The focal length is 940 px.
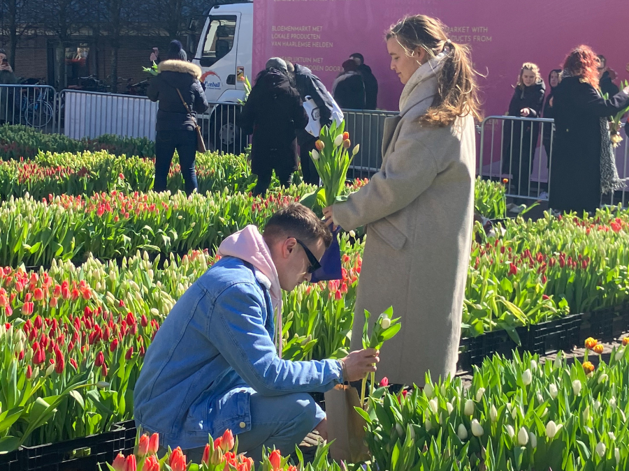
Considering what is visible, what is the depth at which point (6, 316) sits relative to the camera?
3.92m

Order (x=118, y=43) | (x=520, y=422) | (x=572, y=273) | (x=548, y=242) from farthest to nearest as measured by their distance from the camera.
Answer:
(x=118, y=43), (x=548, y=242), (x=572, y=273), (x=520, y=422)

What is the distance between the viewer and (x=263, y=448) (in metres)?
2.69

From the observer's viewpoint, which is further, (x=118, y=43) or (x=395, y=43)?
(x=118, y=43)

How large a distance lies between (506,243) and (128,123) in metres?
10.4

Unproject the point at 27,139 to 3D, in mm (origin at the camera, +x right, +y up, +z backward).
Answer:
(-3889, 1307, -12708)

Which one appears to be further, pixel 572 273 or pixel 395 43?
pixel 572 273

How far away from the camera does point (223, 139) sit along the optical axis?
14.4m

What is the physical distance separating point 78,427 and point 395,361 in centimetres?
124

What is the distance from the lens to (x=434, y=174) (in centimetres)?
348

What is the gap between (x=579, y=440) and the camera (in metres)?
2.48

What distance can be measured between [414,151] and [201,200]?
12.8 feet

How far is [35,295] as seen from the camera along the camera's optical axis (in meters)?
4.04

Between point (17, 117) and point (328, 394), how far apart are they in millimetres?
16345

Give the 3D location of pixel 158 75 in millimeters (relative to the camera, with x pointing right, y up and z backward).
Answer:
(-1562, 1600, -9374)

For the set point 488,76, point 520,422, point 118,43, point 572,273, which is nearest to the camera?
point 520,422

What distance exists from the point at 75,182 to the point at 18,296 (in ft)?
15.6

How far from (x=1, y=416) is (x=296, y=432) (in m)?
0.91

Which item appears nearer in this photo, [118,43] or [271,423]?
[271,423]

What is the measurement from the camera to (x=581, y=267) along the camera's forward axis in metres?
5.45

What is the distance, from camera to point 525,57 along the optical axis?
448 inches

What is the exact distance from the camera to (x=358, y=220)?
3.59m

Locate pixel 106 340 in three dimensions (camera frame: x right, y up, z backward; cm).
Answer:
(-82, -41, -369)
